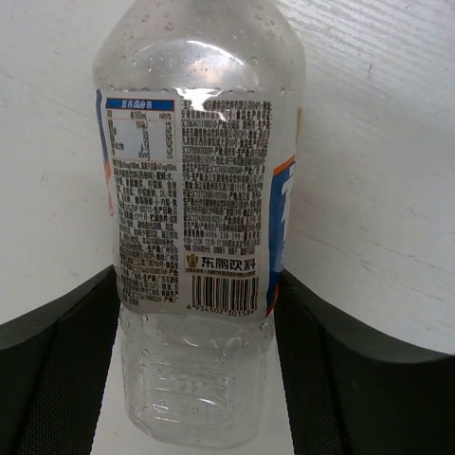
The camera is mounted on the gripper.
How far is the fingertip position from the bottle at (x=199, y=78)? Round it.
Approx. 8 centimetres
